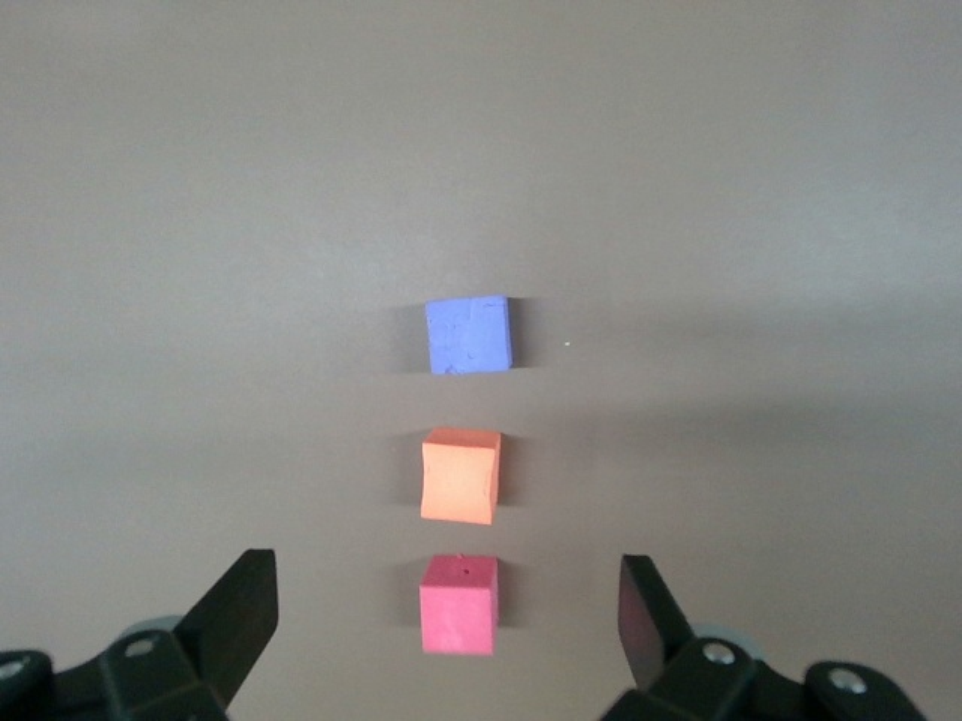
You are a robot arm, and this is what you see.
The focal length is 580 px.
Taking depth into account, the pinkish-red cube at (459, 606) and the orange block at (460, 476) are 11 cm apart.
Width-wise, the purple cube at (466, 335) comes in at 7 cm.
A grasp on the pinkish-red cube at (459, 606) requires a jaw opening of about 7 cm.
